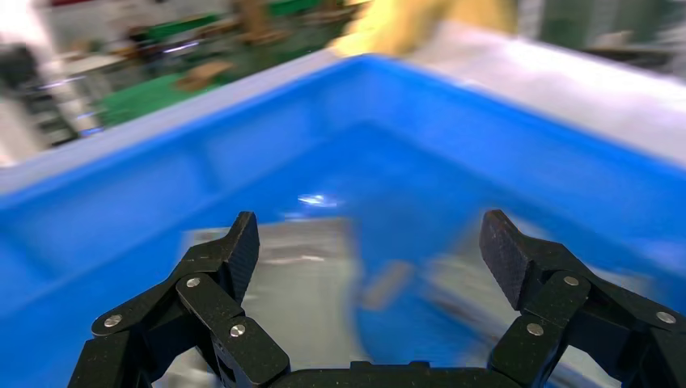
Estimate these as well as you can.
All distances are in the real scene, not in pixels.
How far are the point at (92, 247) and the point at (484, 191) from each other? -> Approximately 0.311 metres
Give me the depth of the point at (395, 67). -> Approximately 0.342 metres
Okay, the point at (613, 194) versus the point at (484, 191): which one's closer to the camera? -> The point at (613, 194)
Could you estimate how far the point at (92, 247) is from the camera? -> Approximately 0.248 metres
